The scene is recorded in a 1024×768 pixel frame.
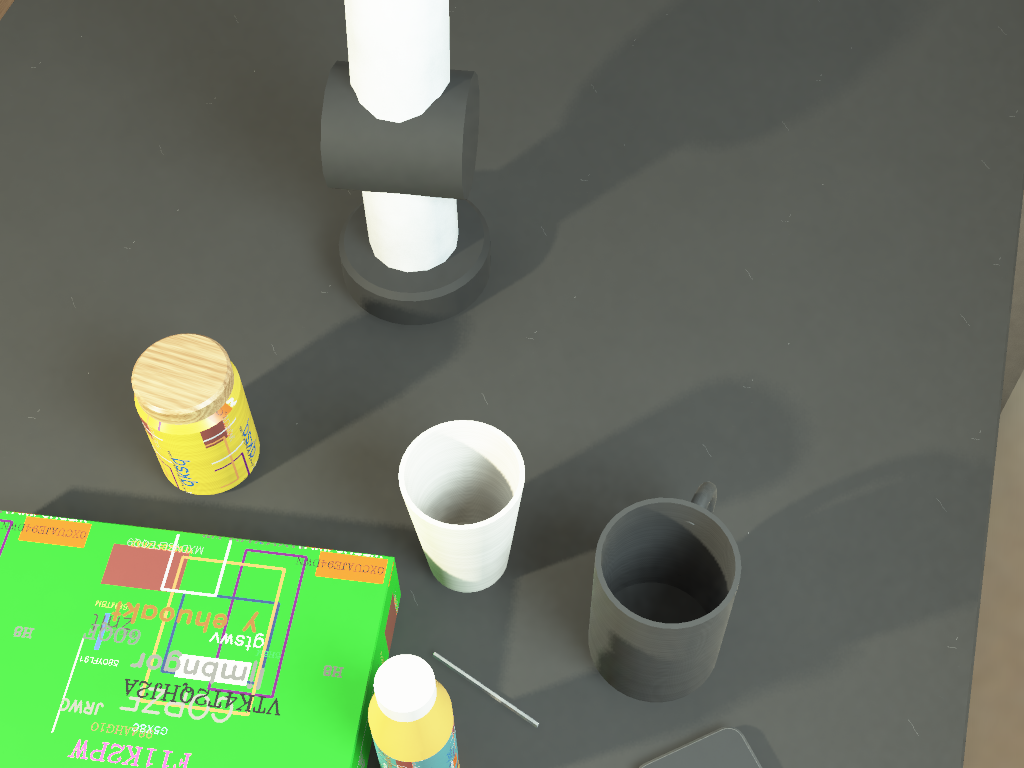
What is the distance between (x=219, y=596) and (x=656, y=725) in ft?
0.854

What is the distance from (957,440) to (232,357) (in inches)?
19.07

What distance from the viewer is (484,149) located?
1046mm

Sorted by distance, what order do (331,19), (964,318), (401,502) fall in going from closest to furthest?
(401,502), (964,318), (331,19)

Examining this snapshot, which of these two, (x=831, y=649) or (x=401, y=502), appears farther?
(x=401, y=502)

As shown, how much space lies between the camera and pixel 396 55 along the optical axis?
79.6 cm

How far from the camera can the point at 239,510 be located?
2.869ft

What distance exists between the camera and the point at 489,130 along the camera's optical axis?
1.057m

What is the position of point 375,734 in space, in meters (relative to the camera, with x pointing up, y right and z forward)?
(-0.177, -0.069, 0.698)

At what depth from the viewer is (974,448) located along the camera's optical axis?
0.895 m

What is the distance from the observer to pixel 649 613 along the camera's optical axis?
82.8 cm

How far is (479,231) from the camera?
0.955m

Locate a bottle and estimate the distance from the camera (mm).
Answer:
[412,716], 671 mm

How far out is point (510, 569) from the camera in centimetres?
85.0

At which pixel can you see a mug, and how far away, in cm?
(662, 584), 83.9 cm

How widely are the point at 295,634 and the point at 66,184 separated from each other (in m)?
0.441

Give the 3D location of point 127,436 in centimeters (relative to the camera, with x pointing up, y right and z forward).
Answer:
(-3.4, -25.2, 90.6)

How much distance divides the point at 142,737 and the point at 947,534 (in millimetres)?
493

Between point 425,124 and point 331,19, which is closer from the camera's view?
point 425,124
